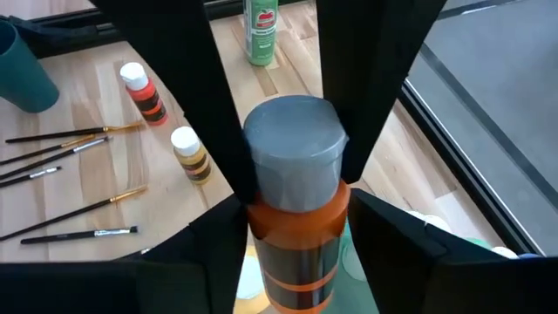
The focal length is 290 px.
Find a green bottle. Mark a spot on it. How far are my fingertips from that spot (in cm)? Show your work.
Where the fingertips would meet: at (305, 204), depth ~ 10.9 cm
Green bottle: at (264, 16), depth ~ 40.2 cm
Ahead = object depth - fingertip depth = 40.2 - 10.9 = 29.3 cm
Right of the fingertips ~ -3.0 cm
Down from the fingertips ~ -21.8 cm
Total distance = sqrt(ahead**2 + right**2 + down**2) = sqrt(29.3**2 + (-3.0)**2 + (-21.8)**2) = 36.6 cm
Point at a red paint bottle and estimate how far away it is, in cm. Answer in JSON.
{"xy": [140, 86], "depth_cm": 35.6}
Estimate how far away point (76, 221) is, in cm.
35.3
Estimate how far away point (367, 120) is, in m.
0.069
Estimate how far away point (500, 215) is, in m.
0.381
